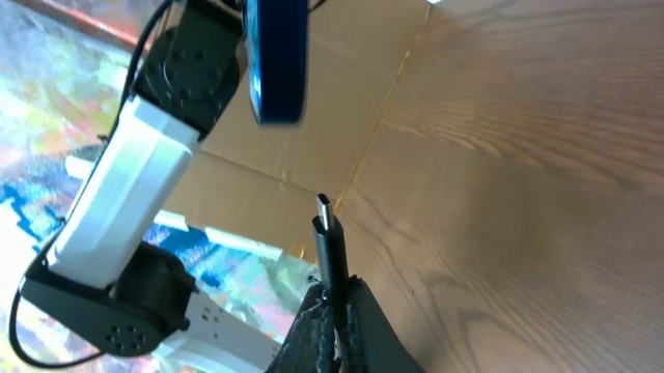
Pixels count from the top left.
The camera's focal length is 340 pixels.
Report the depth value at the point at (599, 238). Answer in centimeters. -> ~32.3 cm
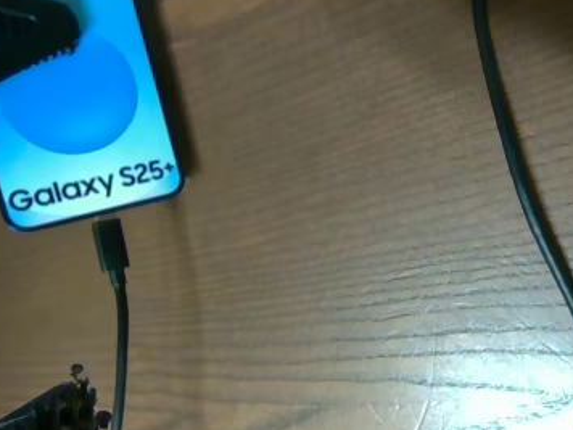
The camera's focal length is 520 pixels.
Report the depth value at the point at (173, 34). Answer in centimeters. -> ~25.0 cm
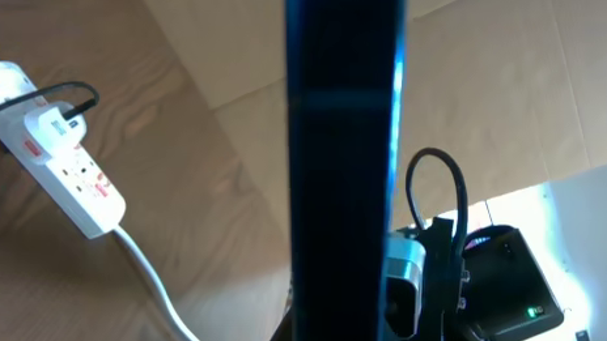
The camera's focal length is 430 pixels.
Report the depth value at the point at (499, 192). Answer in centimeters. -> ~87.0 cm
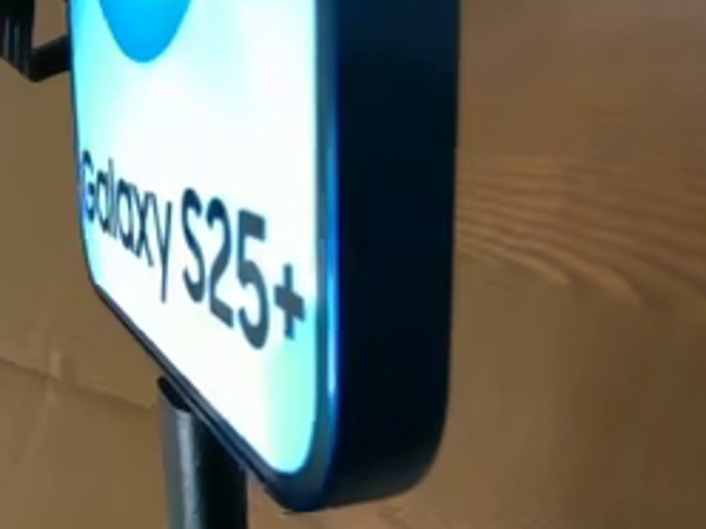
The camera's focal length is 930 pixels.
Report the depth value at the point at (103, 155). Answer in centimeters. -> ~9.3 cm
